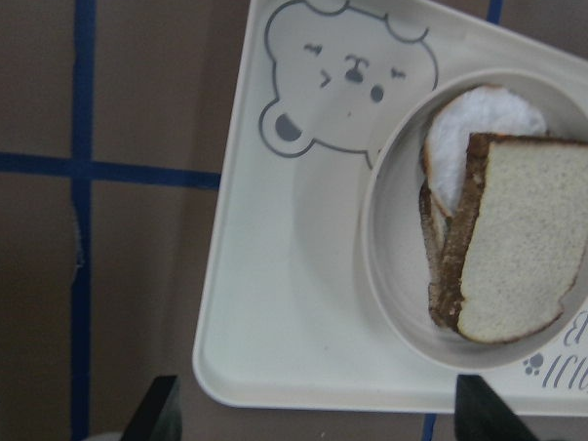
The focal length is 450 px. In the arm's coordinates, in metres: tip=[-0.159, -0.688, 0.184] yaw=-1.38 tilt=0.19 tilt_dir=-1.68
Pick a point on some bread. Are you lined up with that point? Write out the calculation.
Bread: at (517, 235)
Going straight down, the gripper lands at: (261, 281)
Gap right in the picture ≈ 0.159 m
Gap up in the picture ≈ 0.027 m
Picture right, in the arm's axes = (cos(yaw), sin(yaw)) = (cos(-1.38), sin(-1.38)) = (0.190, -0.982)
Picture up, in the arm's axes = (-sin(yaw), cos(yaw)) = (0.982, 0.190)
Move = gap right × picture right + gap up × picture up = 0.159 × (0.190, -0.982) + 0.027 × (0.982, 0.190) = (0.057, -0.151) m
Target = tip + move = (-0.159, -0.688) + (0.057, -0.151) = (-0.102, -0.839) m
Length of the move = √(0.057² + (-0.151)²) = 0.161 m
Lined up (within 0.02 m)? 0.161 ≥ 0.02, so no
